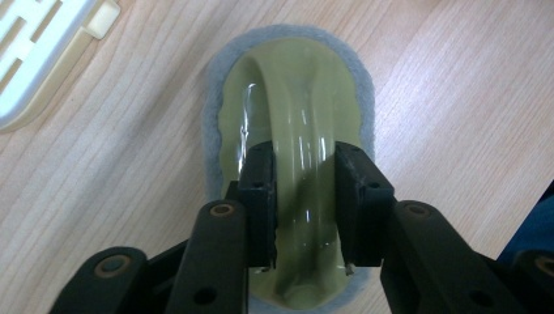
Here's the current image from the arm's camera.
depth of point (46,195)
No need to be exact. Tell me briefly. About 0.14 m from the camera.
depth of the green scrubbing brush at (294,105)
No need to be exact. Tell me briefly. About 0.10 m from the camera.
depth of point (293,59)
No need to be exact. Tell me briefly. About 0.10 m from the camera.
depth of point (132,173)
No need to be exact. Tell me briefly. About 0.14 m from the camera.
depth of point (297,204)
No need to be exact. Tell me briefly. About 0.09 m from the camera.
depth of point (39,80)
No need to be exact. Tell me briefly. About 0.13 m from the camera.
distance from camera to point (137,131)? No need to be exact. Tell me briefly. Point (137,131) sits about 0.14 m away.
